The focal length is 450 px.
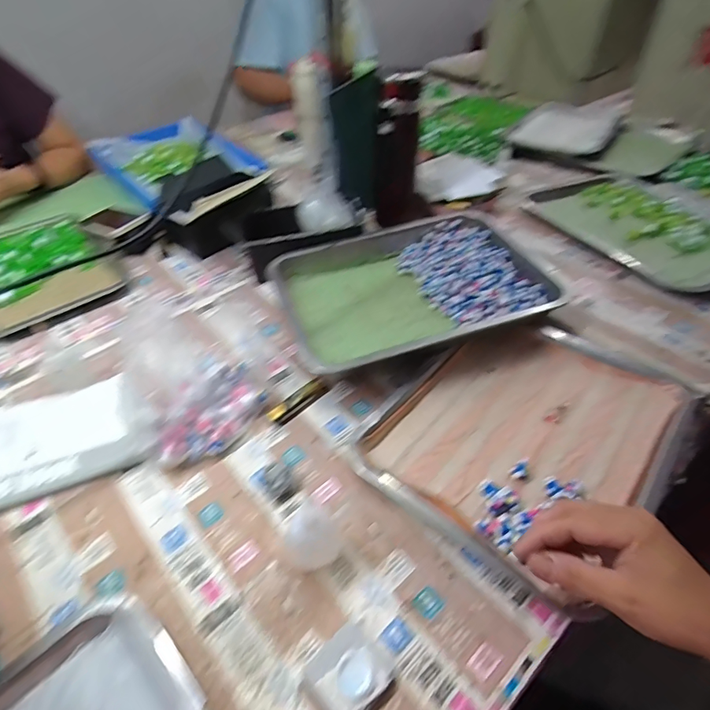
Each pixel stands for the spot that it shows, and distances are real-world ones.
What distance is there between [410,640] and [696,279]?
62.5 cm

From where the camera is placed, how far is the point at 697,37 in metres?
0.791

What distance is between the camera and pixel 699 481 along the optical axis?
0.958 metres

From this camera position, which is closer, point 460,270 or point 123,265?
point 460,270

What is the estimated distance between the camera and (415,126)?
654 millimetres

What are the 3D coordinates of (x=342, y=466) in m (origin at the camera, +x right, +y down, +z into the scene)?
(-0.013, 0.113, 0.457)

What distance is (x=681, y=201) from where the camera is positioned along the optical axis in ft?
2.302

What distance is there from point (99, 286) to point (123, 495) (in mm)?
391

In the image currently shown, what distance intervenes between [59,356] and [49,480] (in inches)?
5.91

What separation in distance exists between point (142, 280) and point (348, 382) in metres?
0.393

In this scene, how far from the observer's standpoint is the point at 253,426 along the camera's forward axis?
490 millimetres

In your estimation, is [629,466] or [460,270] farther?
[460,270]

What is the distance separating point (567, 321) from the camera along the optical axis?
0.574 meters

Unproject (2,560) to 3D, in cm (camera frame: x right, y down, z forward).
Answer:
(-31.5, 18.4, 40.3)

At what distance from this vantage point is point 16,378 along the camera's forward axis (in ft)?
1.834

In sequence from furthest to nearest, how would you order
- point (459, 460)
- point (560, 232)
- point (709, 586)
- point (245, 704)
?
point (560, 232), point (459, 460), point (245, 704), point (709, 586)

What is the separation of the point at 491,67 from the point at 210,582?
4.806 ft

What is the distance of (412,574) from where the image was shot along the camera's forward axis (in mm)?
382

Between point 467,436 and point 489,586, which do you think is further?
point 467,436

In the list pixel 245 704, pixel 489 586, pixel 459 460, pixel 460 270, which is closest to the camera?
pixel 245 704

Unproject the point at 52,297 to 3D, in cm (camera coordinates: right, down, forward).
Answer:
(-45.1, -8.6, 67.1)

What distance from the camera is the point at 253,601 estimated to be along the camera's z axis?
1.214ft

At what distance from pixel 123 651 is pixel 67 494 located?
175 millimetres
